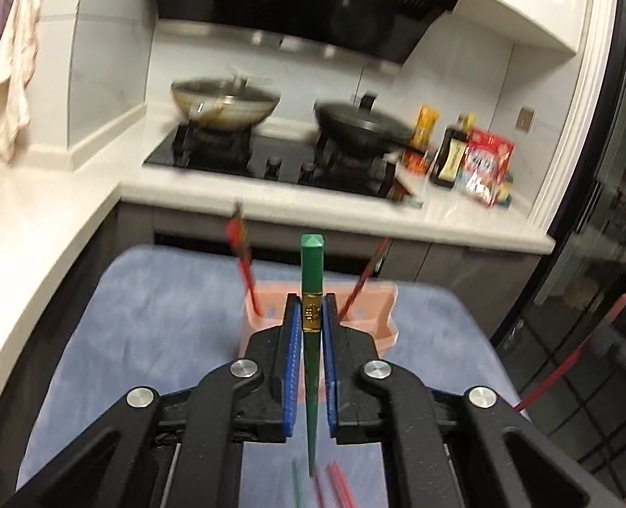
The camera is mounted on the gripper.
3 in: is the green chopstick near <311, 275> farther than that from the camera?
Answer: Yes
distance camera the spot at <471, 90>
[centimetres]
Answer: About 120 cm
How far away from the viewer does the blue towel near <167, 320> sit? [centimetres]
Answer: About 46 cm
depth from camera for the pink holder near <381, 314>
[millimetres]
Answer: About 437 mm
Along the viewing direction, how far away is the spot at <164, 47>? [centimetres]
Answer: About 96 cm
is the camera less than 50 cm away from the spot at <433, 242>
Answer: No
